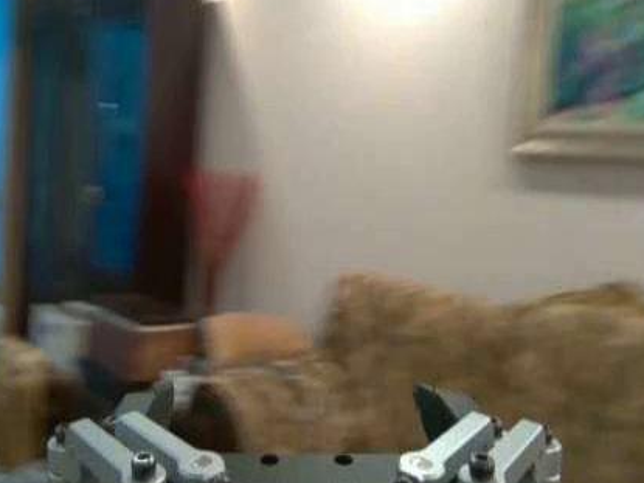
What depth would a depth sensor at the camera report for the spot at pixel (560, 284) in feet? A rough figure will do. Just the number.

6

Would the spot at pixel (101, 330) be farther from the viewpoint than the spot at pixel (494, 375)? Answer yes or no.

Yes.

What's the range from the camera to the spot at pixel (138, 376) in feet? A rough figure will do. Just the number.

7

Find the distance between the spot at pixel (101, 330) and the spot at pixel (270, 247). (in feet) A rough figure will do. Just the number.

3

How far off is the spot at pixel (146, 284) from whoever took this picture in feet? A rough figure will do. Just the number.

9

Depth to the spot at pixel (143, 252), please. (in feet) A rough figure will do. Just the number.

9

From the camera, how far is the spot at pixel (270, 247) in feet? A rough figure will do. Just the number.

9

